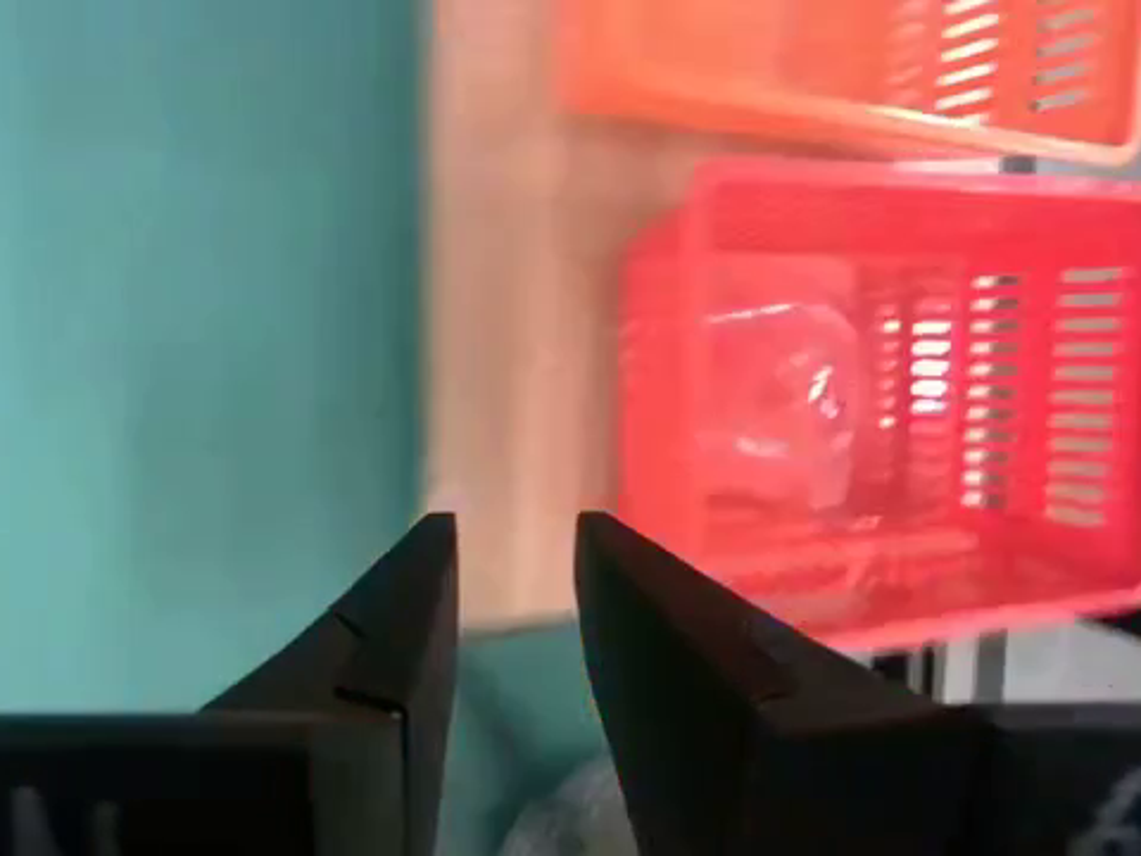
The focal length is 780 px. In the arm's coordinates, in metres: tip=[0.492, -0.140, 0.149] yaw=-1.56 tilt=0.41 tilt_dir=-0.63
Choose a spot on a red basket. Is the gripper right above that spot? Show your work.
Red basket: pixel (1006, 543)
Going straight down, the gripper lands at: (379, 473)
Error right in the image: about 0.194 m
Error up in the image: about -0.022 m
Image right, in the arm's axes = (cos(yaw), sin(yaw)) = (cos(-1.56), sin(-1.56)) = (0.011, -1.000)
Image up, in the arm's axes = (-sin(yaw), cos(yaw)) = (1.000, 0.011)
Move = error right * image right + error up * image up = 0.194 * (0.011, -1.000) + (-0.022) * (1.000, 0.011) = (-0.020, -0.194) m
Target = tip + move = (0.492, -0.140) + (-0.020, -0.194) = (0.472, -0.334) m
Distance to move = sqrt((-0.020)^2 + (-0.194)^2) = 0.195 m
Lined up (within 0.02 m)? 0.195 >= 0.02, so no
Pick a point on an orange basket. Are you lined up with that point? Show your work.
Orange basket: pixel (902, 74)
Going straight down, the gripper lands at: (379, 473)
Error right in the image: about 0.160 m
Error up in the image: about 0.127 m
Image right, in the arm's axes = (cos(yaw), sin(yaw)) = (cos(-1.56), sin(-1.56)) = (0.011, -1.000)
Image up, in the arm's axes = (-sin(yaw), cos(yaw)) = (1.000, 0.011)
Move = error right * image right + error up * image up = 0.160 * (0.011, -1.000) + 0.127 * (1.000, 0.011) = (0.129, -0.159) m
Target = tip + move = (0.492, -0.140) + (0.129, -0.159) = (0.621, -0.299) m
Distance to move = sqrt(0.129^2 + (-0.159)^2) = 0.205 m
Lined up (within 0.02 m)? 0.205 >= 0.02, so no
